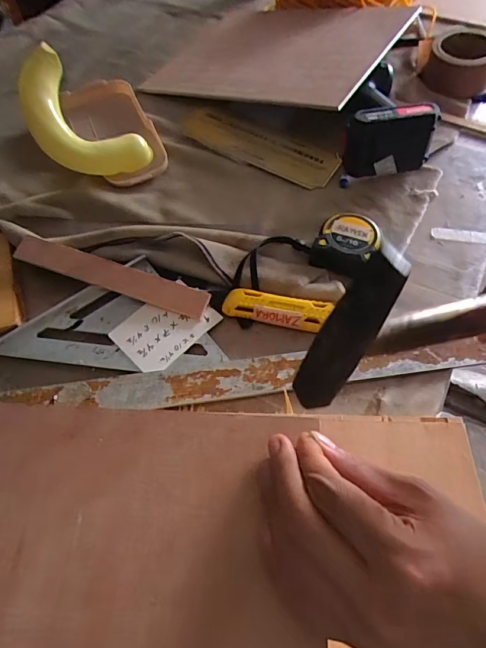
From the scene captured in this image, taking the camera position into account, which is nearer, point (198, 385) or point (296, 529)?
point (296, 529)

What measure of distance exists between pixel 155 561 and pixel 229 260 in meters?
0.313

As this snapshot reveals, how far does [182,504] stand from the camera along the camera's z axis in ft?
0.757

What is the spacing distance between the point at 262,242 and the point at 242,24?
21.14 inches

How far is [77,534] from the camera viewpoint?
0.223m

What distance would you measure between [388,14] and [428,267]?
1.490 feet

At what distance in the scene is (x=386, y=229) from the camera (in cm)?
50.9

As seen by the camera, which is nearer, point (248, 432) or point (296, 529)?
point (296, 529)

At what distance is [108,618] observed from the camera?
0.662ft

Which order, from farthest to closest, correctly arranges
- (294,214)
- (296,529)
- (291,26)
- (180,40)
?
(180,40) > (291,26) > (294,214) > (296,529)

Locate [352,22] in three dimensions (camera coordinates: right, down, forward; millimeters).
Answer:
(165, -452, 636)

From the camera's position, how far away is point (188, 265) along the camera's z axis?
1.522ft

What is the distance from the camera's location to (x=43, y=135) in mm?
497

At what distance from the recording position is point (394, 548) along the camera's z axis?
172 mm

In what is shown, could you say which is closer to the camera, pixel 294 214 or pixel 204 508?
pixel 204 508

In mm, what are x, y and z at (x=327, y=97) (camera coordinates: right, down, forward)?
(113, -302, 564)

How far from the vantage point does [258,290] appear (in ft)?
1.451

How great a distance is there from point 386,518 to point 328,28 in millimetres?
714

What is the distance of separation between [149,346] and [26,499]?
203 mm

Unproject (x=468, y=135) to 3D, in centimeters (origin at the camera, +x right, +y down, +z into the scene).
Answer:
(31.5, -26.4, 59.2)

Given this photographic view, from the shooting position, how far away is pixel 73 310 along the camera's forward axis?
44.2 centimetres

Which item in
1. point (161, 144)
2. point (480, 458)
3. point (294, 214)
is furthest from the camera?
point (480, 458)
